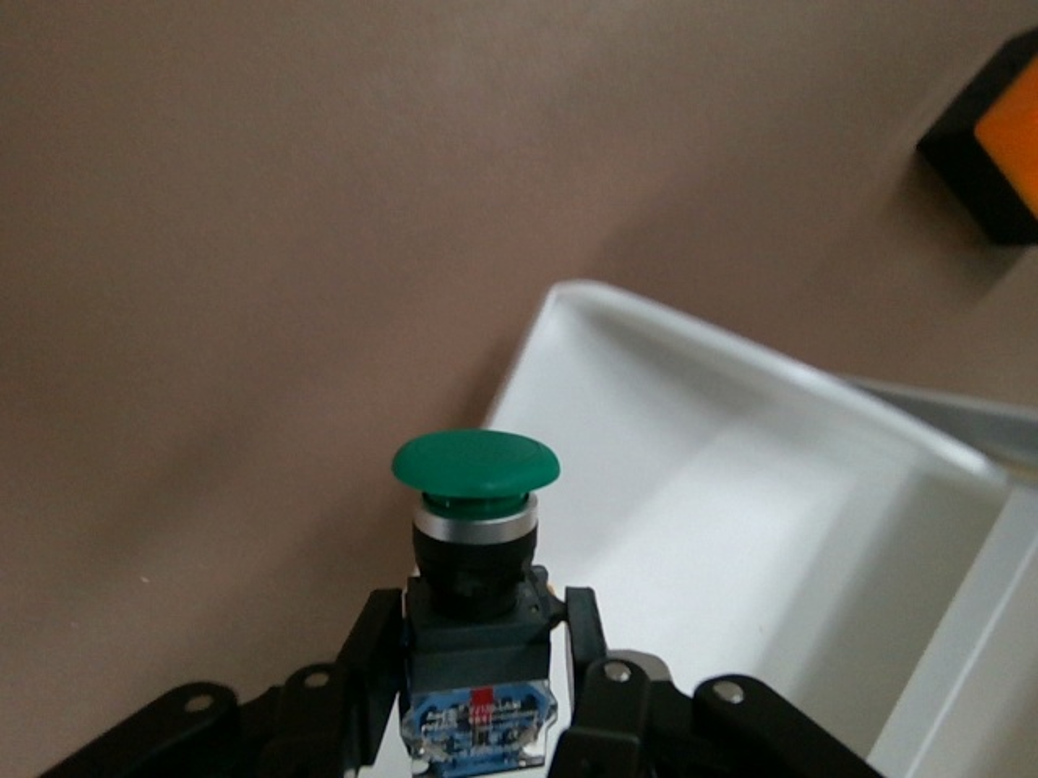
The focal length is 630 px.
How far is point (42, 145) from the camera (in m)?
0.237
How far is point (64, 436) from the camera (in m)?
0.258
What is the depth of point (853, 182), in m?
0.302
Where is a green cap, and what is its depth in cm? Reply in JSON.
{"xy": [474, 474], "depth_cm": 13.4}
